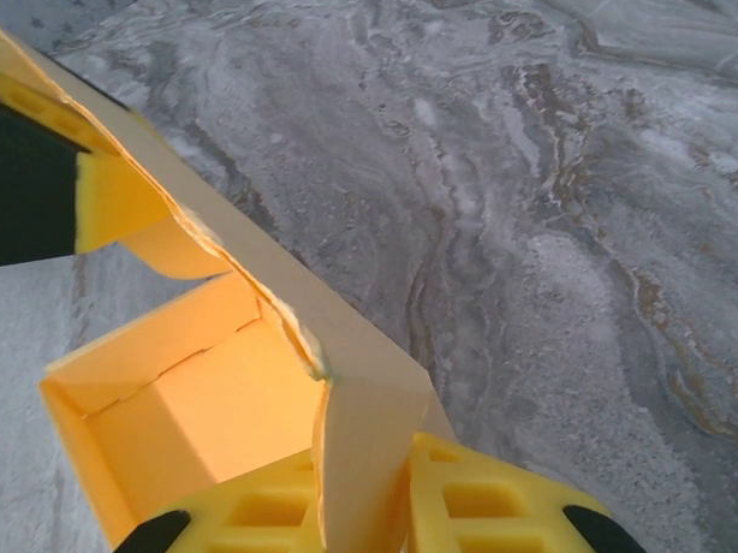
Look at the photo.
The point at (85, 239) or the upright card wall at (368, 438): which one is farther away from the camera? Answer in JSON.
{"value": "point at (85, 239)"}

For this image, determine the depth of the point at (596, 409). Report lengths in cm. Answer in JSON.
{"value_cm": 20.7}

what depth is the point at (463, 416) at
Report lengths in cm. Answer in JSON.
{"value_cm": 21.7}

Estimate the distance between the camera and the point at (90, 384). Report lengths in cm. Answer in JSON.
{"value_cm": 21.6}

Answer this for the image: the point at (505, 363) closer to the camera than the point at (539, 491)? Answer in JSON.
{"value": false}

